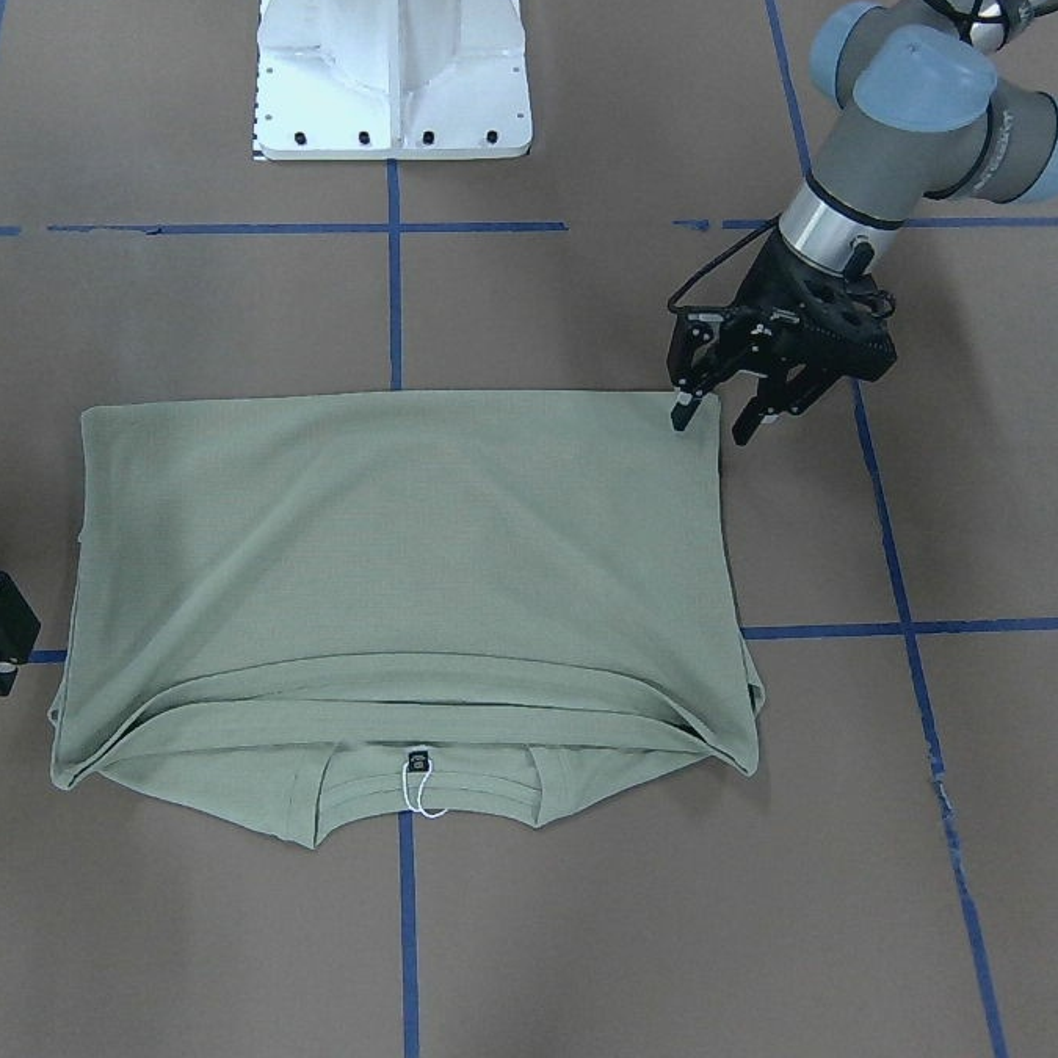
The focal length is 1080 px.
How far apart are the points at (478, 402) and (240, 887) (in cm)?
42.2
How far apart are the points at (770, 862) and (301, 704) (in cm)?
35.8
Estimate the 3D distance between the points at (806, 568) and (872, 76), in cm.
37.7
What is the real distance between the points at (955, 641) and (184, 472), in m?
0.624
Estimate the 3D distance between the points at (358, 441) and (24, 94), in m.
0.505
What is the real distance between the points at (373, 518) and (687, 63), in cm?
60.2
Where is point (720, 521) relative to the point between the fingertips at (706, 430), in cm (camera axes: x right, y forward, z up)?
0.5, -2.8, -7.5
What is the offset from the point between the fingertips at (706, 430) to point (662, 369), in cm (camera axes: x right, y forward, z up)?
-2.7, 5.3, 5.7
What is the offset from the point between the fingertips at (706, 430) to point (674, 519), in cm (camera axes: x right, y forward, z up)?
-3.2, -3.3, -7.4
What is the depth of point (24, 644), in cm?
63.6
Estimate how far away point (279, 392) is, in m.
0.916
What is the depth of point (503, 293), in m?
0.971
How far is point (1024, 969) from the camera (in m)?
0.754
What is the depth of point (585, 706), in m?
0.792
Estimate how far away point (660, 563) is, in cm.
85.2
